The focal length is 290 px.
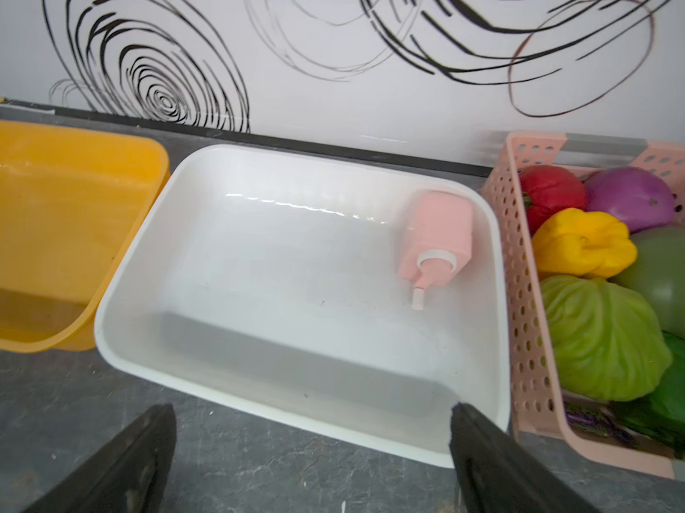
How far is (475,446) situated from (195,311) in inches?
12.00

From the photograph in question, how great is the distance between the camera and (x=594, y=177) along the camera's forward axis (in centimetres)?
35.4

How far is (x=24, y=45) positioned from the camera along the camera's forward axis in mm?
402

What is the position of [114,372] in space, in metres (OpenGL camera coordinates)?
(-0.243, -0.116, -0.279)

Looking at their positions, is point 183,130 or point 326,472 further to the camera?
point 183,130

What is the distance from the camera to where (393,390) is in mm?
292

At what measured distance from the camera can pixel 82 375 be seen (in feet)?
0.902

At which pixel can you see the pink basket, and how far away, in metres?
(532, 355), 0.258 metres

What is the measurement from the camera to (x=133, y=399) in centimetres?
27.0

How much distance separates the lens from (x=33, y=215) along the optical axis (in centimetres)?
34.9

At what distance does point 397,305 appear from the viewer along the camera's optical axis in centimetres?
33.0

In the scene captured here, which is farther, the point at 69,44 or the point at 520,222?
the point at 69,44

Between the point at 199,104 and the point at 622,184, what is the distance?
561 millimetres

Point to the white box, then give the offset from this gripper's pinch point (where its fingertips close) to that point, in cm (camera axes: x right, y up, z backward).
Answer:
[104, 328], offset (-20.0, -0.9, -13.5)

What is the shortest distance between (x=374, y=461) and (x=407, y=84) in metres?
0.405

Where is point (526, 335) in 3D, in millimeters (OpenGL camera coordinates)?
(157, -64, -268)

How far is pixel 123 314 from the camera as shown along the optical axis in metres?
0.253

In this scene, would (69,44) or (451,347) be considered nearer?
(451,347)

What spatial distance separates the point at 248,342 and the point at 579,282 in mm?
314
